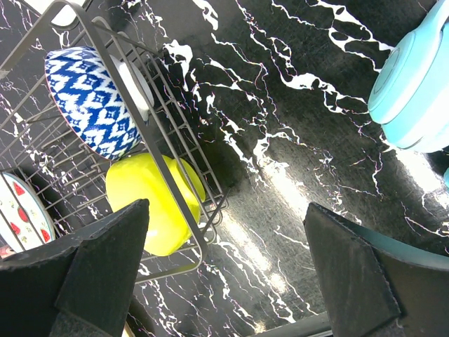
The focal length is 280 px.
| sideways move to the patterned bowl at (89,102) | left 11.0 centimetres |
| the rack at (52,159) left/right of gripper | left |
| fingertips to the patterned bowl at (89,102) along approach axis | 10.6 centimetres |
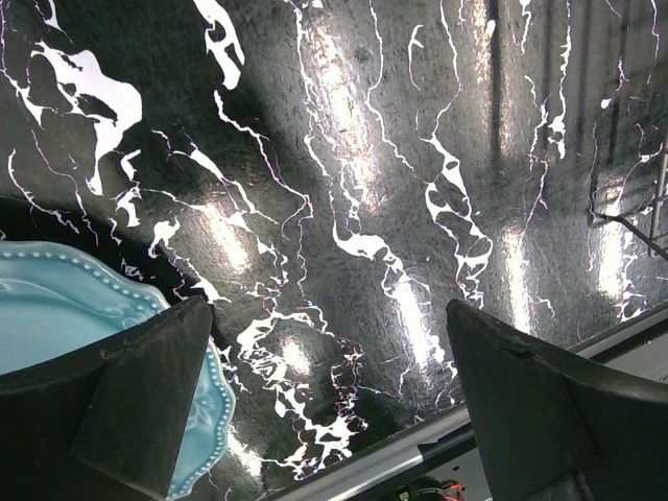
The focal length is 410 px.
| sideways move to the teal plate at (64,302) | left 12.1 centimetres |
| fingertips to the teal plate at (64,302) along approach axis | 1.9 centimetres |
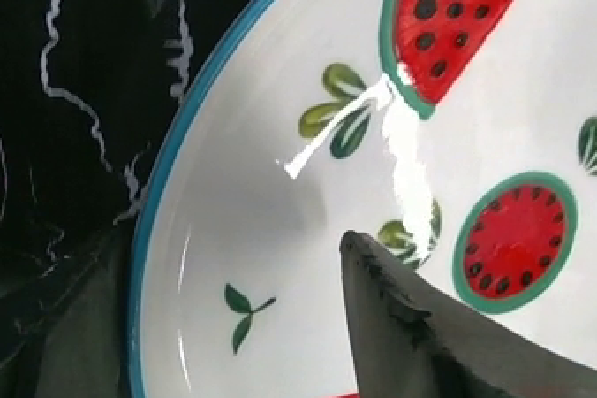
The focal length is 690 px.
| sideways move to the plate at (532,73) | right 7.0 centimetres |
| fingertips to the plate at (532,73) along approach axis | 4.1 centimetres |
